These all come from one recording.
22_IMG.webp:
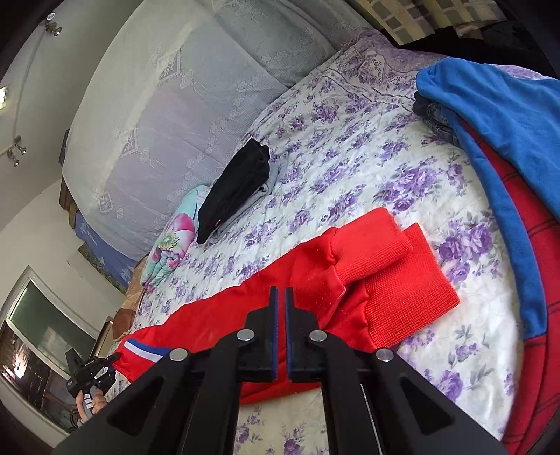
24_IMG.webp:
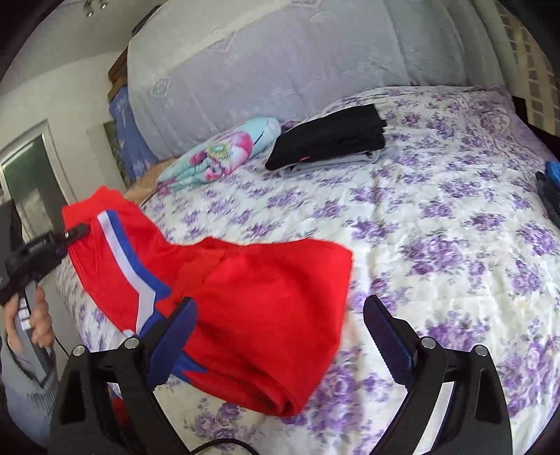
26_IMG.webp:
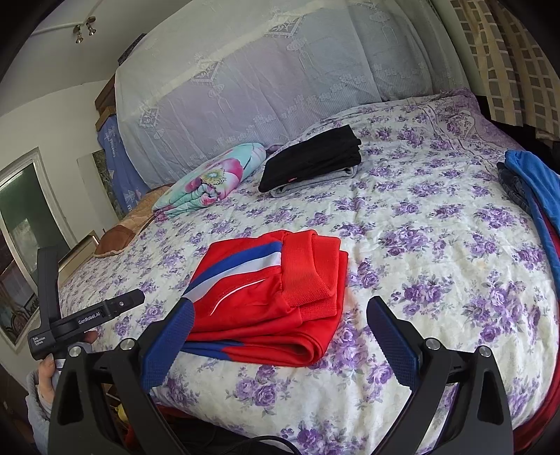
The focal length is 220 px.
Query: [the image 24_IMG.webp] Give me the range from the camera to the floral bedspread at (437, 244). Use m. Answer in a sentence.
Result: The depth is 0.183 meters.
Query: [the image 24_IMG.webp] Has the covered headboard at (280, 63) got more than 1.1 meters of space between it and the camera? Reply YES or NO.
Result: NO
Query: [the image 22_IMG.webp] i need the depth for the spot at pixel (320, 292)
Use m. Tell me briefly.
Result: Approximately 0.135 meters.
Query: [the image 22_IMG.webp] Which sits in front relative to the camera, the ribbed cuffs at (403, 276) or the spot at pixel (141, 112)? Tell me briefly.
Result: Looks like the ribbed cuffs at (403, 276).
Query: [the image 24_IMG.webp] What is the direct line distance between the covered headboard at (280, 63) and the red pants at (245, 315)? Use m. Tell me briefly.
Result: About 0.935 meters apart.
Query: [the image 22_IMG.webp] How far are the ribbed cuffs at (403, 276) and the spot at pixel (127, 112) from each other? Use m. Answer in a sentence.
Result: My estimate is 1.241 meters.
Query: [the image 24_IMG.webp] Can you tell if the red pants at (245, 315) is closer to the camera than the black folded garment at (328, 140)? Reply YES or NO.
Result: YES
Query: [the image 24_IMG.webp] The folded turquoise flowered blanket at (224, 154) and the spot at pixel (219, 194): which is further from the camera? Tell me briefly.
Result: The folded turquoise flowered blanket at (224, 154), I'd say.
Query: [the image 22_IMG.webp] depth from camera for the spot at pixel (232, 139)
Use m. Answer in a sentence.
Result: It's roughly 0.817 meters from the lens.
